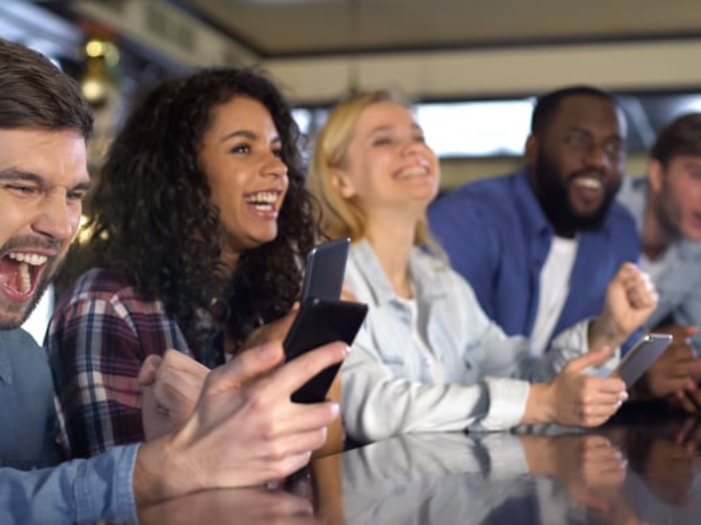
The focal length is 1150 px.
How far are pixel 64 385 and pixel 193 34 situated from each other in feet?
20.8

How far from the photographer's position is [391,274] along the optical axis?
2.33 m

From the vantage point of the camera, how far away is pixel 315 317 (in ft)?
3.10

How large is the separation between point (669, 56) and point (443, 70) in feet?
5.33

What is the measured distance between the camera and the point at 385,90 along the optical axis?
2.47m

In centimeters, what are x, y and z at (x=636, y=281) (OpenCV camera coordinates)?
(55, 4, 220)

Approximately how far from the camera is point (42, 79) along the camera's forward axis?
4.03ft

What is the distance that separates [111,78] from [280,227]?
348 cm

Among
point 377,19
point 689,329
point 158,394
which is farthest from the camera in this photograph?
point 377,19

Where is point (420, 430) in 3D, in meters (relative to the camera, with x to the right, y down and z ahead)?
(0.11, 0.27, 1.84)

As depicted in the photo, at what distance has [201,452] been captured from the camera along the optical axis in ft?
3.24

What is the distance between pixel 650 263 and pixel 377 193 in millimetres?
1341

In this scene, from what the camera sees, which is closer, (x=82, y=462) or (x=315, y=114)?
(x=82, y=462)

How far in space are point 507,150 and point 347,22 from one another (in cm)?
324

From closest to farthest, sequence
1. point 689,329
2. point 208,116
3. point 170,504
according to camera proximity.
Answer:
point 170,504
point 208,116
point 689,329

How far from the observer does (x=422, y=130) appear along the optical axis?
2419 mm

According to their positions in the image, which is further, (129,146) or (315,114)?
(315,114)

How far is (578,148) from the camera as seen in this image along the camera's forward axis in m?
2.96

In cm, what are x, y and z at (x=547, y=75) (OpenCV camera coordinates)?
(142, -135, 828)

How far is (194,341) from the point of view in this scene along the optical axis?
1.67m

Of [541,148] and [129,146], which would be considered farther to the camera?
[541,148]

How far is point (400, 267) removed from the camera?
92.4 inches

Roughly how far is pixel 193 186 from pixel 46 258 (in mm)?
555
